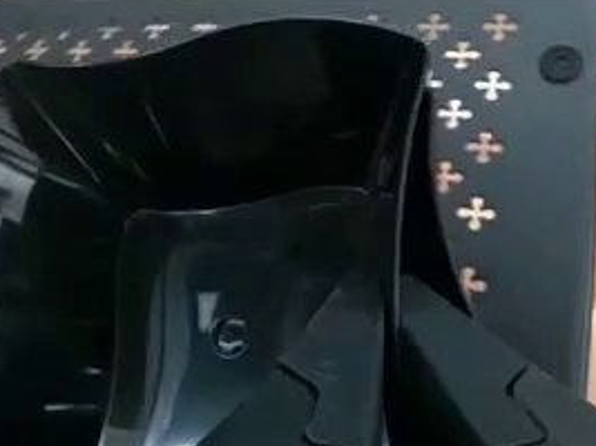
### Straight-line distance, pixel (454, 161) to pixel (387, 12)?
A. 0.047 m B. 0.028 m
A

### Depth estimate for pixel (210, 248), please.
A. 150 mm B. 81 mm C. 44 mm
A

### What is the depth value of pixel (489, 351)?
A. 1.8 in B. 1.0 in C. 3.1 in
C

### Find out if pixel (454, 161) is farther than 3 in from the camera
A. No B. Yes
B

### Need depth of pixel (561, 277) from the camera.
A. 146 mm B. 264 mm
A

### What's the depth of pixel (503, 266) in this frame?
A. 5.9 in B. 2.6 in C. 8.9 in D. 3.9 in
A

